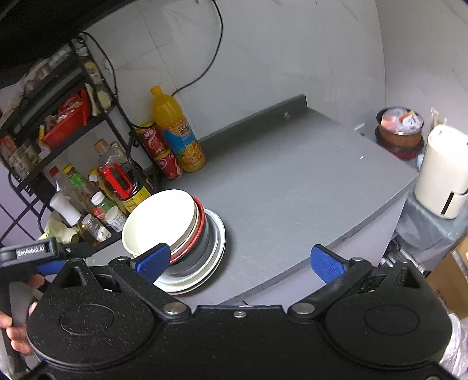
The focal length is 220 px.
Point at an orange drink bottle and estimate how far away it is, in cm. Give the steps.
Location: (175, 131)
Opposite edges: (162, 135), (188, 122)
Span in pixels = sqrt((188 - 162)^2 + (135 - 122)^2) = 29 px
True span: about 8.1 cm
Depth = focal length * true span / span in pixels = 220 * 8.1 / 29 = 61.4 cm
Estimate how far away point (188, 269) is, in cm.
35.3
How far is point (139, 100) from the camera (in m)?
0.554
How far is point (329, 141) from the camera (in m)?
0.565
